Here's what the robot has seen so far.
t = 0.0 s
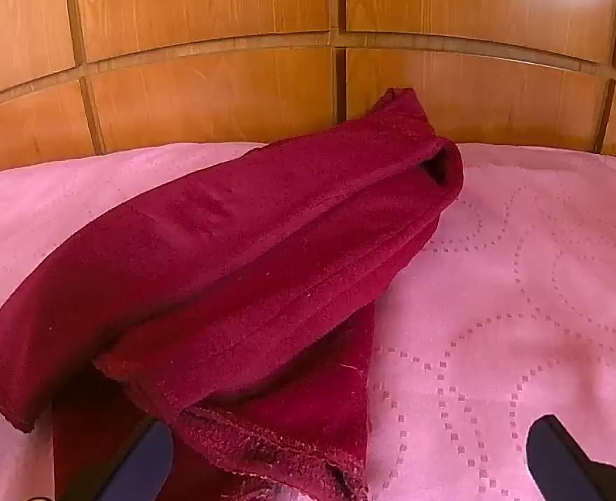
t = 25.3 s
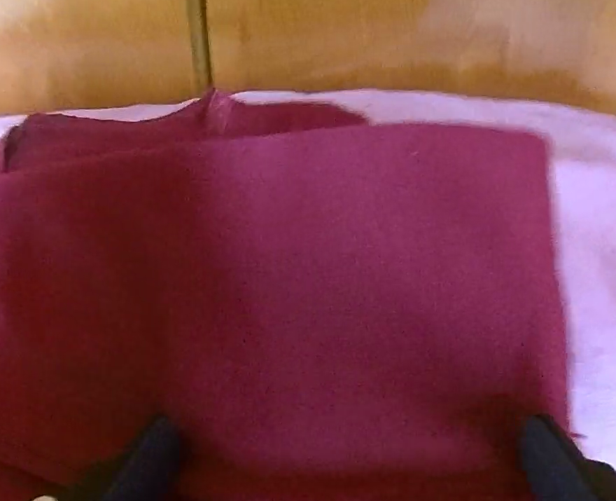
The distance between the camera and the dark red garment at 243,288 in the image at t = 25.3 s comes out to 12.9 centimeters.
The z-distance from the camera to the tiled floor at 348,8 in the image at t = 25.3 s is 29.3 centimeters.
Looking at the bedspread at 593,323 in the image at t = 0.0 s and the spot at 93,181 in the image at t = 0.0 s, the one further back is the spot at 93,181 in the image at t = 0.0 s.
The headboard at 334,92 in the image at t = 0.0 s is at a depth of 55.5 centimeters.
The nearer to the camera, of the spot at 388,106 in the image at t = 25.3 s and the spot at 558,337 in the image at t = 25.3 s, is the spot at 558,337 in the image at t = 25.3 s.
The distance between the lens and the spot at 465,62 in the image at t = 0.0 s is 50.5 centimeters.
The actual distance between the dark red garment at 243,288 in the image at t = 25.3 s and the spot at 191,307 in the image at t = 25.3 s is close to 1.7 centimeters.
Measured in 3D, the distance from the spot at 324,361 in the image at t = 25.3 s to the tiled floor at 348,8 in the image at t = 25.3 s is 28.1 centimeters.
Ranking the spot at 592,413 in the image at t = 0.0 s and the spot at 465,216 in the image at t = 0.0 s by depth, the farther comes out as the spot at 465,216 in the image at t = 0.0 s.
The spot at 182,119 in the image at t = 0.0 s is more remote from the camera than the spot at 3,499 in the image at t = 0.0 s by 41.4 centimeters.
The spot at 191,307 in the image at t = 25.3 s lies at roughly 12.6 centimeters from the camera.
